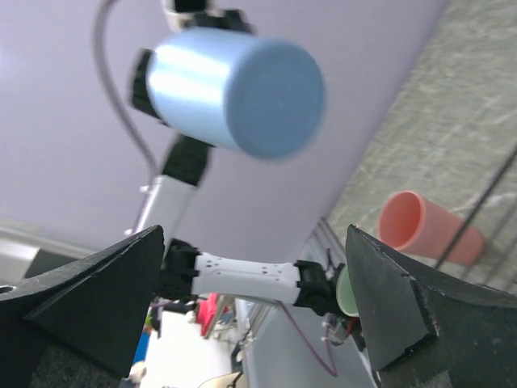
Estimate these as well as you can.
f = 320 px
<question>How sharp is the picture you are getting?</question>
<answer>The gripper fingers look fairly sharp, but much of the rest of the scene is soft or blurry.</answer>
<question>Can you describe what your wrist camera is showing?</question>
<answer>Two dark gripper fingers reach in from the bottom of a tilted view, with a pinkish-red cup on a grey surface, a white and black robot arm with a pale blue rounded part, and a cluttered background.</answer>
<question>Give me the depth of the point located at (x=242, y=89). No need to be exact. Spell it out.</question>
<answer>sixteen centimetres</answer>
